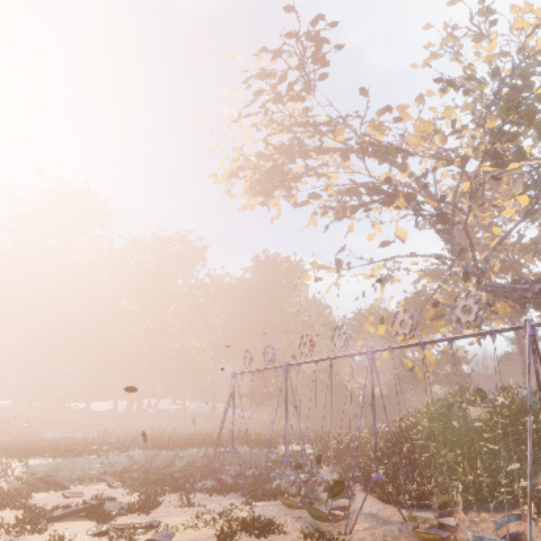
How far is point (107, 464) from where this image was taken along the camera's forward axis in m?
26.3

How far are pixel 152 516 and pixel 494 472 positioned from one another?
14064mm

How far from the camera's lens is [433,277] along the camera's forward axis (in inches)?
1788

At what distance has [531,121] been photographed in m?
18.9

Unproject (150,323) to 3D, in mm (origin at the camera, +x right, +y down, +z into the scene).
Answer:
(-21431, 9876, 76119)

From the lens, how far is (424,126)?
25760 mm

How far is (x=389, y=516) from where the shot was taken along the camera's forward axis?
1545 cm

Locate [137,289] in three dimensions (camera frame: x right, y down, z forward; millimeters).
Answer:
(-24172, 3822, 78037)

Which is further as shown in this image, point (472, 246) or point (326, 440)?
point (326, 440)

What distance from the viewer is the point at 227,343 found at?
69.3 m

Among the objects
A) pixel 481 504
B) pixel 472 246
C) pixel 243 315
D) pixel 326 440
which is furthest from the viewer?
pixel 243 315

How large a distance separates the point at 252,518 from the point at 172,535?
2.89 metres

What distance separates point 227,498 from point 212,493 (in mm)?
822

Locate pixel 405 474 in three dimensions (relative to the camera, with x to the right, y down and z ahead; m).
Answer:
(6.48, 9.82, 19.09)

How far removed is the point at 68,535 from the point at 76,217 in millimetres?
68659

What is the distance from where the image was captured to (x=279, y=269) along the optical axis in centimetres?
6549

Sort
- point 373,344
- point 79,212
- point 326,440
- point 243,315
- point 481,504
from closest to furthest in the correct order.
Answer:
point 481,504 < point 326,440 < point 373,344 < point 243,315 < point 79,212

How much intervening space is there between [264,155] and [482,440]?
77.2 ft

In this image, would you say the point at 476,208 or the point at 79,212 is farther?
the point at 79,212

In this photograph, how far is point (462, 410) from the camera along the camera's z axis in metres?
19.1

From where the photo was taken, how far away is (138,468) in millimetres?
26701

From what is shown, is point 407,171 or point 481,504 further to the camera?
point 407,171

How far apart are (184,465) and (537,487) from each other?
2078 centimetres
